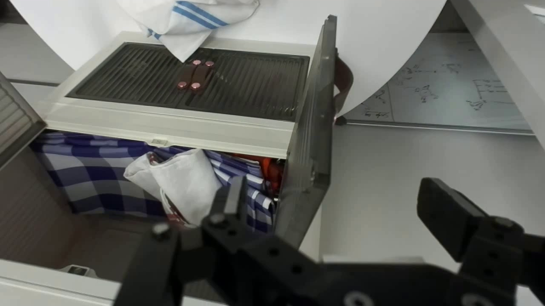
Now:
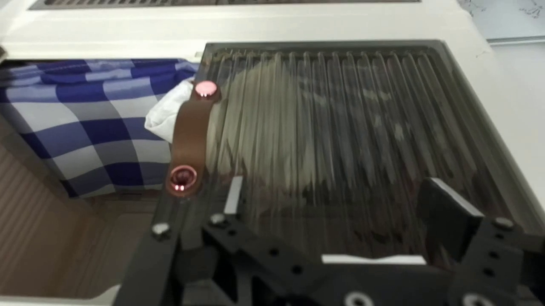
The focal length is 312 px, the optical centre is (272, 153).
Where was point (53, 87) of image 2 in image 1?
[70, 147]
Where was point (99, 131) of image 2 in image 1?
[96, 173]
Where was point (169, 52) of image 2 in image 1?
[140, 137]
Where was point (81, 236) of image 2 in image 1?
[75, 241]
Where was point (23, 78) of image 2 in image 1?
[54, 139]
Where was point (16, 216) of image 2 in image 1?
[34, 222]
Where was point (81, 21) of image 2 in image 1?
[94, 109]
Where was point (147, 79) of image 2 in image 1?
[126, 148]
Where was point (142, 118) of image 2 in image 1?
[124, 168]
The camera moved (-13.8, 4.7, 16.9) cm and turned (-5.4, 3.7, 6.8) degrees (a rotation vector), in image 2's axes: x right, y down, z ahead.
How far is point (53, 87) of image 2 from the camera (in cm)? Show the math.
Same point in image 1: (70, 147)
Lens distortion: small
Corrected for the turn = (70, 147) rotated by (5.4, -3.7, -6.8) degrees = (39, 143)
Disparity in y = 143 - 87 = 56 px
Pixels from centre = 143 - 153 = -10 px
Depth = (focal length * move down - pixels from centre * move ahead) / disparity = (312 * 4.7 - (-10) * 16.9) / 56 = (1466.4 - (-169)) / 56 = 1635.4 / 56 = 29.2 cm
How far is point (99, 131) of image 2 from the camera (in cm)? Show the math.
Same point in image 1: (96, 173)
Lens distortion: small
Corrected for the turn = (96, 173) rotated by (5.4, -3.7, -6.8) degrees = (71, 166)
Disparity in y = 166 - 131 = 35 px
Pixels from centre = 166 - 153 = 13 px
Depth = (focal length * move down - pixels from centre * move ahead) / disparity = (312 * 4.7 - 13 * 16.9) / 35 = (1466.4 - 219.7) / 35 = 1246.7 / 35 = 35.6 cm
